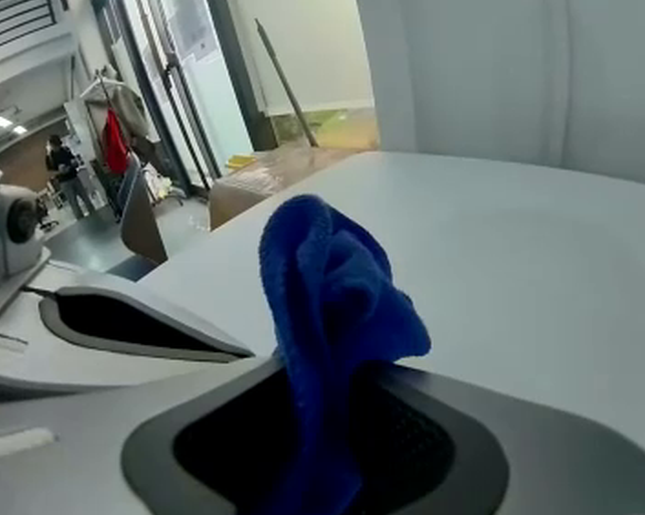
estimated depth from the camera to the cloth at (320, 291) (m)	0.090
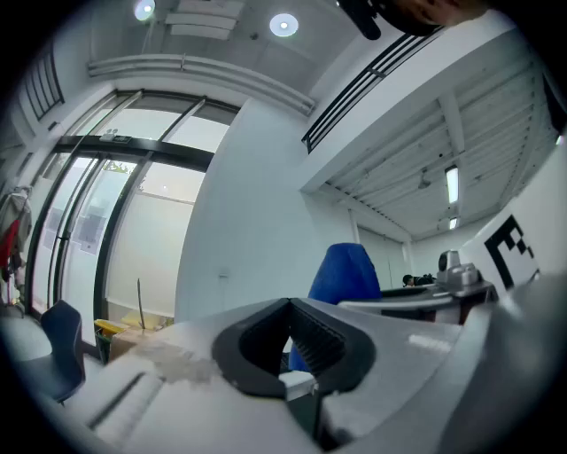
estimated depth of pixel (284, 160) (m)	1.907
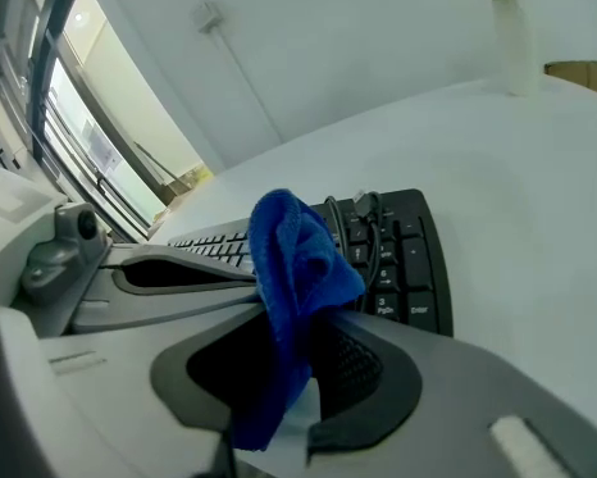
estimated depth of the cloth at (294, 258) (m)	0.093
